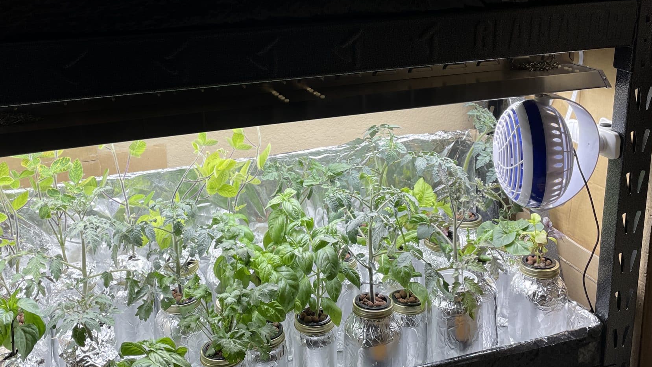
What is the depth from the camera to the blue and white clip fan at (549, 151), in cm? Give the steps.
Edges: (492, 151), (619, 151)
Real size across the view ≈ 21.5 cm
Size in the image = 619 − 492 = 127 px
Focal length ≈ 720 px
Depth = focal length × real size ÷ size in the image = 720 × 21.5 ÷ 127 = 121.9 cm
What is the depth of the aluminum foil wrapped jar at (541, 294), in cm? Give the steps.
Edges: (526, 257), (526, 340)
Real size across the view ≈ 15.7 cm
Size in the image = 340 − 257 = 83 px
Depth = focal length × real size ÷ size in the image = 720 × 15.7 ÷ 83 = 136.2 cm
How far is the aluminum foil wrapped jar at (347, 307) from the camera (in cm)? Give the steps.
Edges: (354, 255), (339, 353)
Real size across the view ≈ 18.1 cm
Size in the image = √((354 − 339)² + (353 − 255)²) = 99 px
Depth = focal length × real size ÷ size in the image = 720 × 18.1 ÷ 99 = 131.6 cm
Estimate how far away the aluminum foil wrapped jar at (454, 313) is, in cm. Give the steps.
Edges: (464, 273), (463, 355)
Real size across the view ≈ 14.6 cm
Size in the image = √((464 − 463)² + (355 − 273)²) = 82 px
Depth = focal length × real size ÷ size in the image = 720 × 14.6 ÷ 82 = 128.2 cm
